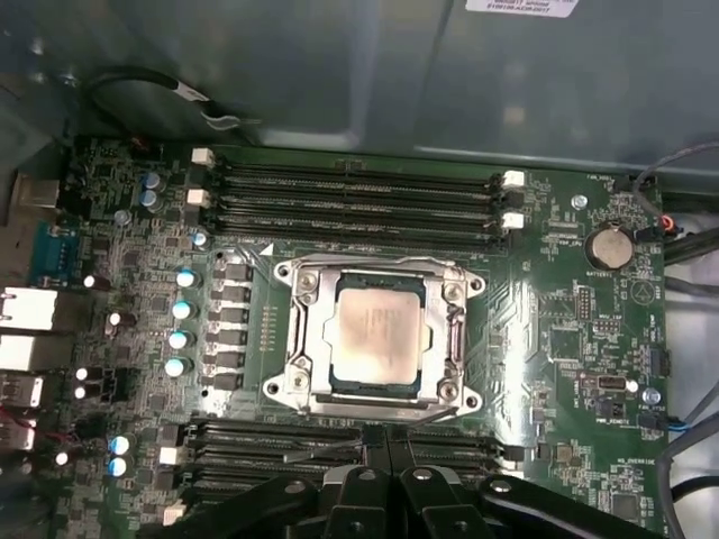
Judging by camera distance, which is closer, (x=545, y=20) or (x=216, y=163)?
(x=545, y=20)

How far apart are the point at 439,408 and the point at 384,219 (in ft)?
0.308

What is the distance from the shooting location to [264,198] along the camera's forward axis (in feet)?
0.725

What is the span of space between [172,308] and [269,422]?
0.235ft

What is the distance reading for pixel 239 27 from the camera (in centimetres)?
14.7

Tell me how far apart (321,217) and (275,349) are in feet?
0.222

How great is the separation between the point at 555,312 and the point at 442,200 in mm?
78

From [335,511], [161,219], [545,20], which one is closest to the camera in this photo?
[335,511]

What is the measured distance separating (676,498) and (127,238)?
293mm

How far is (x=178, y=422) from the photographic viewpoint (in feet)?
0.631

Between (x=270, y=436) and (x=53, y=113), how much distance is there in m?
0.162

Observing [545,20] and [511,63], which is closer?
[545,20]

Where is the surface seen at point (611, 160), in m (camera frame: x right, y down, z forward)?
(0.126, -0.057, 0.219)

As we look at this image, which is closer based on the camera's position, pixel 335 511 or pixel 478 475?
pixel 335 511

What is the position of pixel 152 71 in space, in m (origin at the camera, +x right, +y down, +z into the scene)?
(-0.079, -0.079, 0.171)

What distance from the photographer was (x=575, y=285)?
0.723ft

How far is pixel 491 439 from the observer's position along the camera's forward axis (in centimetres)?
20.5

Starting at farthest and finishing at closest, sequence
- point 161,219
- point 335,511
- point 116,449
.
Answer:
1. point 161,219
2. point 116,449
3. point 335,511

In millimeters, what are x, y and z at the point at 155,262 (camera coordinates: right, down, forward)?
(-98, -6, 217)

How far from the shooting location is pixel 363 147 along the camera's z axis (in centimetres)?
22.3

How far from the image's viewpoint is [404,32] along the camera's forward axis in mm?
139

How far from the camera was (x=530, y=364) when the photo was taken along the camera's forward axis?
215mm

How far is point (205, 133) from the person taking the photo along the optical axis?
218mm
